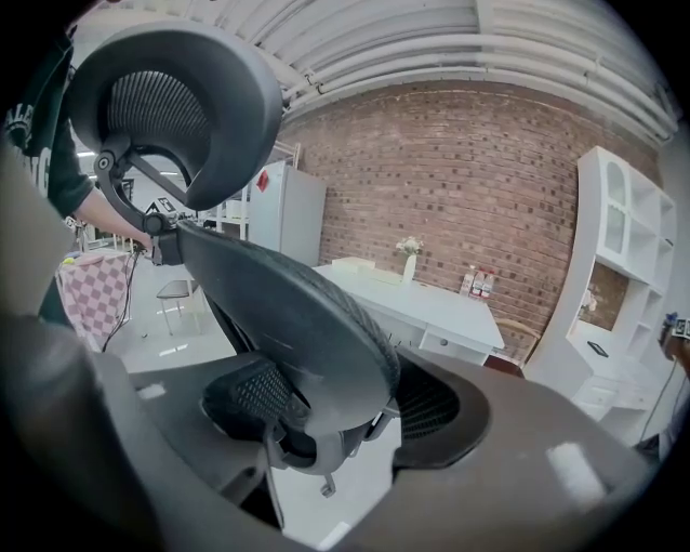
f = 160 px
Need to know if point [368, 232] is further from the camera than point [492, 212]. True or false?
true
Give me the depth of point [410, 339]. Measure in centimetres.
Approximately 130 cm.
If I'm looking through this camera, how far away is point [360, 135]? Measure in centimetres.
It's about 129 cm away.
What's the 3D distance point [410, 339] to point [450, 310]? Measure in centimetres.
Looks like 57 cm.
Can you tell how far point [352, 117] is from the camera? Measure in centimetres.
Roughly 129 cm.
